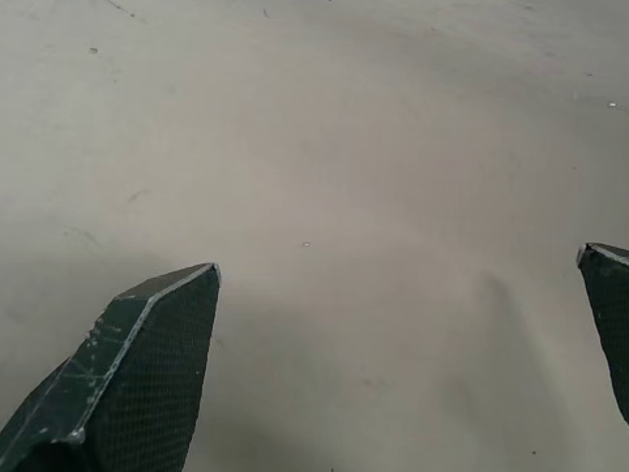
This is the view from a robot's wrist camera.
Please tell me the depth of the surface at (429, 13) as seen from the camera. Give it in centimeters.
Roughly 18.0 cm from the viewpoint.

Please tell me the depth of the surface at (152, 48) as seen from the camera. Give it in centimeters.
Roughly 15.3 cm from the viewpoint.

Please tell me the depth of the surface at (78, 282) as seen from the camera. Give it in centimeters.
Roughly 10.8 cm from the viewpoint.

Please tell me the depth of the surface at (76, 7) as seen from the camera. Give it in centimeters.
Roughly 16.1 cm from the viewpoint.

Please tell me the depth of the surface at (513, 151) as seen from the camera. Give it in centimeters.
Roughly 14.4 cm from the viewpoint.

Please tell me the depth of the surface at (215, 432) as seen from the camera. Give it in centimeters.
Roughly 9.0 cm from the viewpoint.

